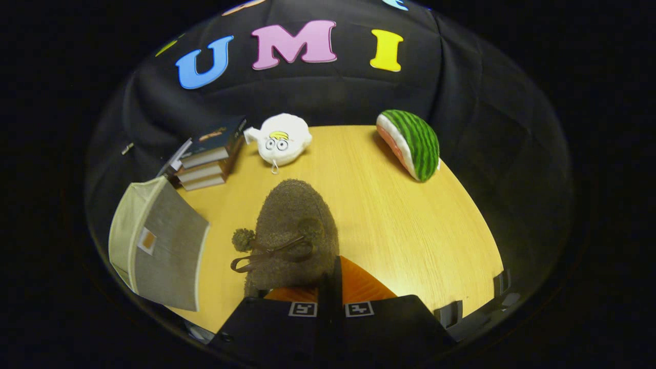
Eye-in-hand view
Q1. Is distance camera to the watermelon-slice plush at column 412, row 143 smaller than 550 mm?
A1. Yes

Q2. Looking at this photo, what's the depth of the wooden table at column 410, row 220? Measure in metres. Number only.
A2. 0.320

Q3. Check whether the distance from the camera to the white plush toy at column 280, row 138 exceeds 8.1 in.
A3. Yes

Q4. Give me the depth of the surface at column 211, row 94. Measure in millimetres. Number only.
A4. 488

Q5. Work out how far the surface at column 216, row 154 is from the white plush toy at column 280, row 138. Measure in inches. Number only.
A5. 7.0

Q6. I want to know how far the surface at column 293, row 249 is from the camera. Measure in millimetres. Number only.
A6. 112

